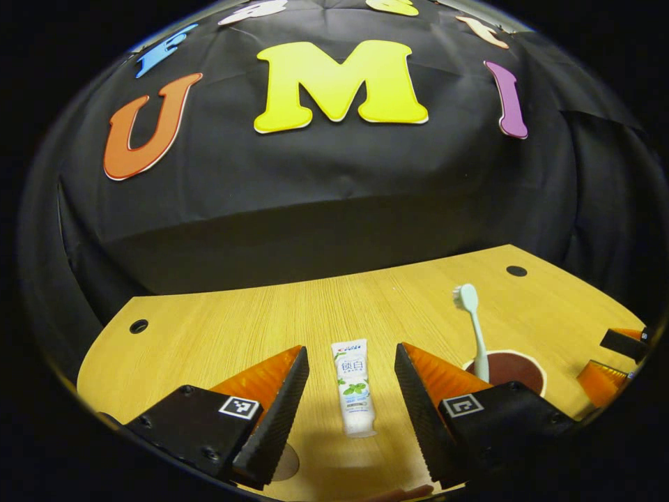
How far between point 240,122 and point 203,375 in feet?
1.61

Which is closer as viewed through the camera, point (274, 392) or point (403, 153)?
point (274, 392)

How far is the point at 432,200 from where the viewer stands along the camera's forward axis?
430 millimetres

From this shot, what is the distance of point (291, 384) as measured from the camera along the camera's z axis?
0.10 meters

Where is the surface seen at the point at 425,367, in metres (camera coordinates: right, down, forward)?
(0.051, 0.077, 0.104)

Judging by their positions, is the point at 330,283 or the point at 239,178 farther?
the point at 330,283

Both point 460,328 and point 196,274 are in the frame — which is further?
point 196,274

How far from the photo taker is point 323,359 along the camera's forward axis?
25.0cm

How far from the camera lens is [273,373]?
0.10 meters

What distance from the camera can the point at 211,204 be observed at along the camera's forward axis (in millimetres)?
377

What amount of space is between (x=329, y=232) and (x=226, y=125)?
1.105 feet

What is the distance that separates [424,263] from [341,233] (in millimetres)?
212

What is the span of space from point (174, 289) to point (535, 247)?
3.597 ft

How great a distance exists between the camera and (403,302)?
350 mm

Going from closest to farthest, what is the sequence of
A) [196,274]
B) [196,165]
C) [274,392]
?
[274,392]
[196,165]
[196,274]

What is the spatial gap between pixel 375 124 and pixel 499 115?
0.38 meters

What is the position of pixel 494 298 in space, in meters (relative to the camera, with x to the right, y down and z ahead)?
(0.278, 0.095, 0.304)

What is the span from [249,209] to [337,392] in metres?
0.37

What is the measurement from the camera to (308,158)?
15.09 inches

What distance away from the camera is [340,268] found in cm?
46.9

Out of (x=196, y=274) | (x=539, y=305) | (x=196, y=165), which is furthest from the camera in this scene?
(x=196, y=274)

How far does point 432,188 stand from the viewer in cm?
41.9

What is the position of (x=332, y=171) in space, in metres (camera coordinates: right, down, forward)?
(-0.007, -0.171, 0.396)
